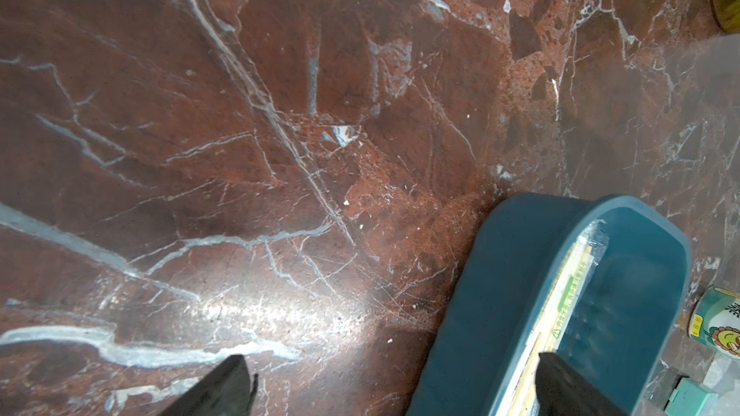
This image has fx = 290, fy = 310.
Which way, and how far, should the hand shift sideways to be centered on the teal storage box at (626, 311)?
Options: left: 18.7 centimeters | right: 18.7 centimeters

right: 18.7 centimeters

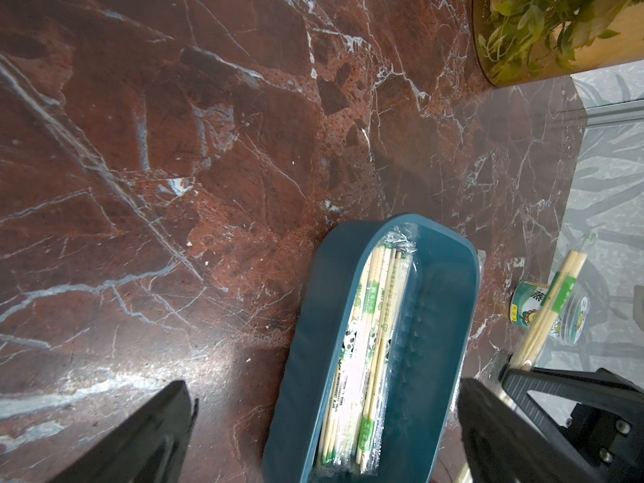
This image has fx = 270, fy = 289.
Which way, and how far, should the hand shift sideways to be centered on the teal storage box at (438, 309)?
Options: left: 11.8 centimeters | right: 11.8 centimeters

right: 11.8 centimeters

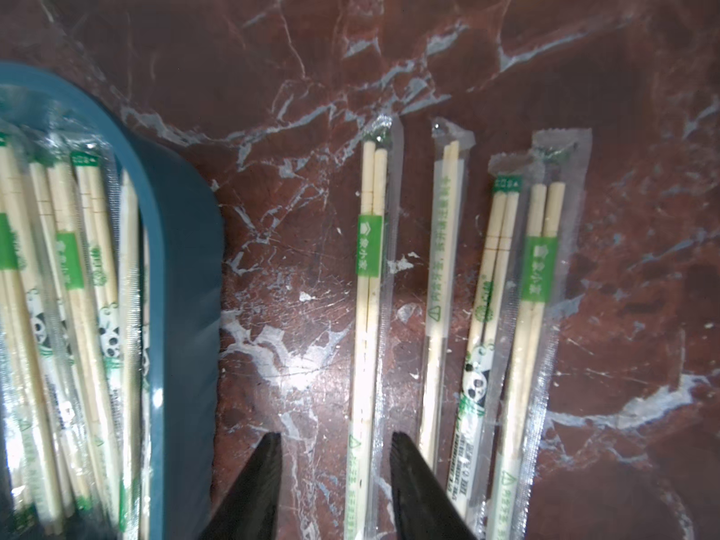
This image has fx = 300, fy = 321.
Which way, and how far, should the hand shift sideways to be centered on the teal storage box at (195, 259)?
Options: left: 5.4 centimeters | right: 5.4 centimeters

left: 5.4 centimeters

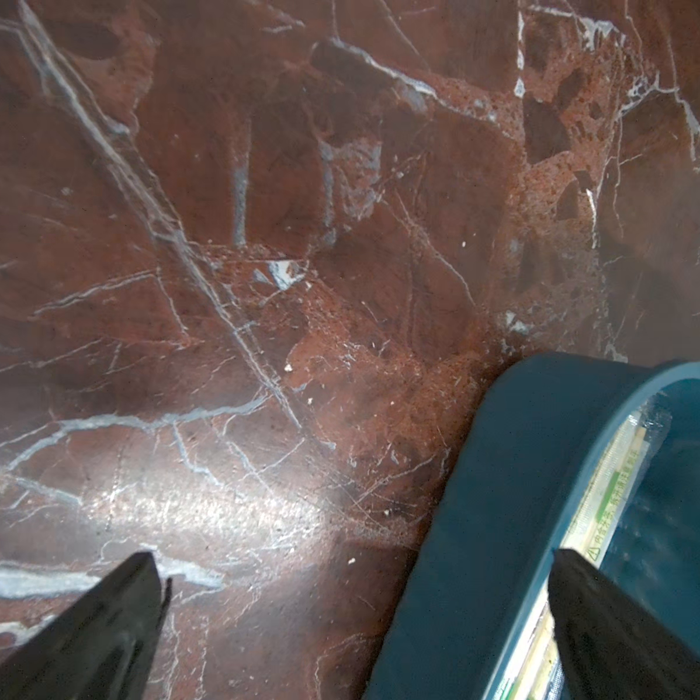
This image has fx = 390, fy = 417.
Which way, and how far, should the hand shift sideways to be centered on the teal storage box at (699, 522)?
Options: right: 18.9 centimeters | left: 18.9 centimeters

right: 18.9 centimeters

